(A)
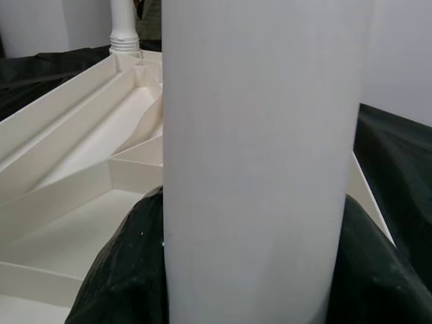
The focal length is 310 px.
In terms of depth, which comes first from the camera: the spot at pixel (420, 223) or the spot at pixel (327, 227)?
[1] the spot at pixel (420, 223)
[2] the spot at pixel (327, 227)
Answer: 2
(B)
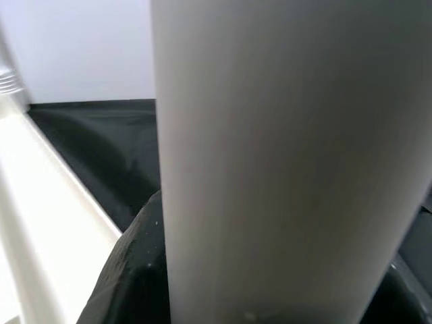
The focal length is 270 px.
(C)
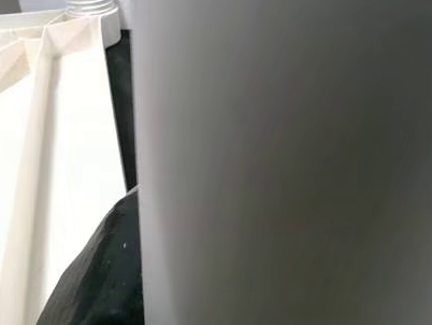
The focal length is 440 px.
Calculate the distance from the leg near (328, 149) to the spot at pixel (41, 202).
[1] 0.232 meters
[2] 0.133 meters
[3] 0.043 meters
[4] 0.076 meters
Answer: 1
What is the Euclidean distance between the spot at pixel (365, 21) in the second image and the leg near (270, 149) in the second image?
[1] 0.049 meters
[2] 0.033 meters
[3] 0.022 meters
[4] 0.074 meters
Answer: 3
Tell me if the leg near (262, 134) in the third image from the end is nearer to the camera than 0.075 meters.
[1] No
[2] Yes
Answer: 2
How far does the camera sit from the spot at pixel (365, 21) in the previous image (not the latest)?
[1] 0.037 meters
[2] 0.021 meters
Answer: 1
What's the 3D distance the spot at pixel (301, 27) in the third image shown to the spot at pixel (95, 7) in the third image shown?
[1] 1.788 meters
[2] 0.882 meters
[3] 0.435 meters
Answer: 3
